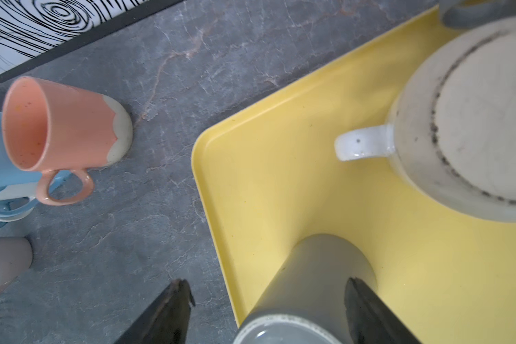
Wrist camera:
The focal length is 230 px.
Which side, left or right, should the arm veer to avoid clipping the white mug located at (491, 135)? Left
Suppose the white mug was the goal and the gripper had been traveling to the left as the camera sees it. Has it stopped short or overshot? Overshot
